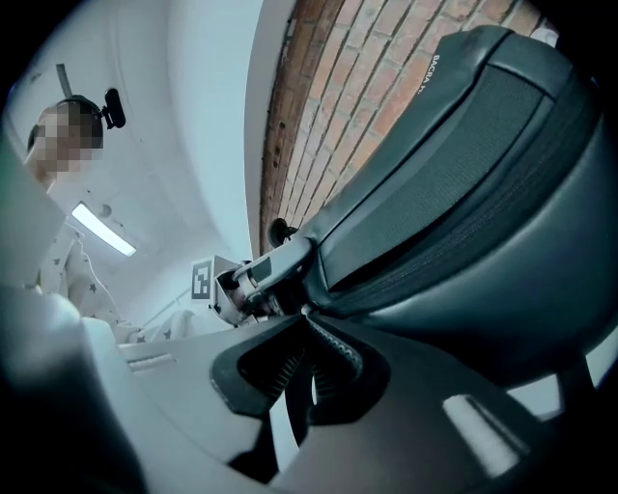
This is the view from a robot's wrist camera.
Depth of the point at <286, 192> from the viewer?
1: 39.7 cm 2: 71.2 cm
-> 2
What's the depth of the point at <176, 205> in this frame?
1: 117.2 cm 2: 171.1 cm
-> 2
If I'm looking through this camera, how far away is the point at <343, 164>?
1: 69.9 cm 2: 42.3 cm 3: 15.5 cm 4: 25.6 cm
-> 2
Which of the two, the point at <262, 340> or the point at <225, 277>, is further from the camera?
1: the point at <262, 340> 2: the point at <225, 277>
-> 2
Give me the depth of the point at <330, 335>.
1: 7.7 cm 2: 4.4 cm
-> 1
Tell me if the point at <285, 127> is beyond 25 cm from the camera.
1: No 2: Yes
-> 2
